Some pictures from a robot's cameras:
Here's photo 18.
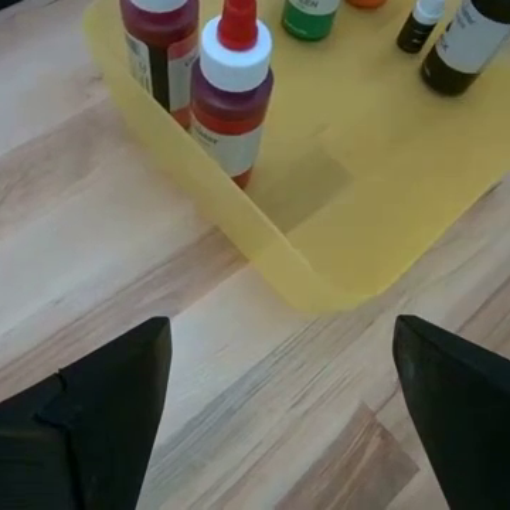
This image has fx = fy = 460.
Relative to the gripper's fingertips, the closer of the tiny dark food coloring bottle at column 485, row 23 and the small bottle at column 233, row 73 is the small bottle.
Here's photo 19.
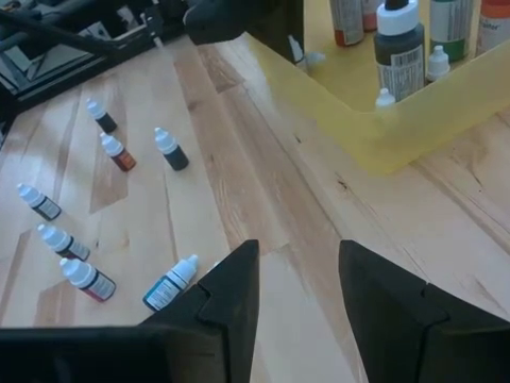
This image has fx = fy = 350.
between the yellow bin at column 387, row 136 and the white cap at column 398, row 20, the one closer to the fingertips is the yellow bin.
